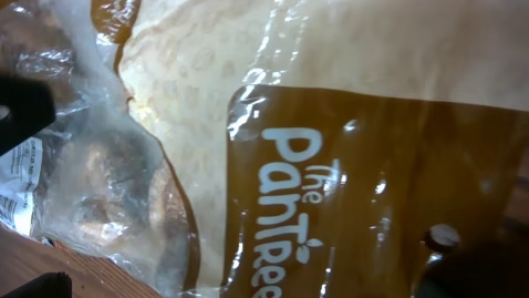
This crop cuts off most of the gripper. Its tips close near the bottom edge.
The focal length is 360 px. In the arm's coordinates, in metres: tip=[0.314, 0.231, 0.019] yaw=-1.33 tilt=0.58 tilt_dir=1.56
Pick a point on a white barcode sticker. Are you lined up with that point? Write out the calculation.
White barcode sticker: at (10, 174)
Where the gripper would land: (251, 286)
Offset right in the image ≈ -0.119 m
Offset up in the image ≈ 0.012 m
Image right, in the arm's axes = (cos(yaw), sin(yaw)) = (cos(-1.33), sin(-1.33)) = (0.238, -0.971)
Image up, in the arm's axes = (-sin(yaw), cos(yaw)) = (0.971, 0.238)
Move = offset right * image right + offset up * image up = -0.119 * (0.238, -0.971) + 0.012 * (0.971, 0.238) = (-0.017, 0.118) m
Target = tip + move = (0.314, 0.231) + (-0.017, 0.118) = (0.297, 0.349) m
Length of the move = sqrt((-0.017)^2 + 0.118^2) = 0.119 m
Lined up (within 0.02 m)? 0.119 >= 0.02, so no
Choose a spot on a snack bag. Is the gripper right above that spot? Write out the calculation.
Snack bag: at (338, 83)
Where the gripper would land: (251, 286)
Offset right in the image ≈ 0.017 m
Offset up in the image ≈ 0.054 m
Image right, in the arm's axes = (cos(yaw), sin(yaw)) = (cos(-1.33), sin(-1.33)) = (0.238, -0.971)
Image up, in the arm's axes = (-sin(yaw), cos(yaw)) = (0.971, 0.238)
Move = offset right * image right + offset up * image up = 0.017 * (0.238, -0.971) + 0.054 * (0.971, 0.238) = (0.056, -0.004) m
Target = tip + move = (0.314, 0.231) + (0.056, -0.004) = (0.370, 0.227) m
Length of the move = sqrt(0.056^2 + (-0.004)^2) = 0.056 m
Lined up (within 0.02 m)? 0.056 >= 0.02, so no
